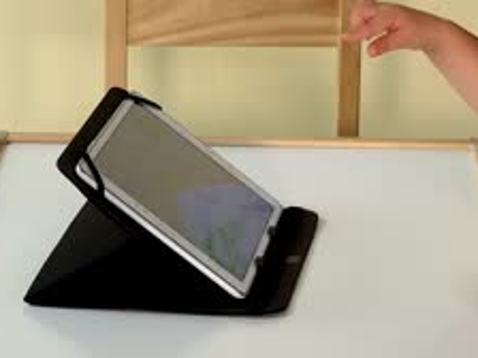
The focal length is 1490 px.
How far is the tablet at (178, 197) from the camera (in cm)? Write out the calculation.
Edges: (100, 128), (264, 254)
Actual size ≈ 18.0 cm
Size in pixels = √((264 - 100)² + (254 - 128)²) = 207 px
Depth = focal length × actual size / size in pixels = 1490 × 18.0 / 207 = 129.6 cm
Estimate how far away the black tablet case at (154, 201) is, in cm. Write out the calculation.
Edges: (25, 301), (318, 216)
Actual size ≈ 25.4 cm
Size in pixels = √((318 - 25)² + (301 - 216)²) = 305 px
Depth = focal length × actual size / size in pixels = 1490 × 25.4 / 305 = 124.1 cm
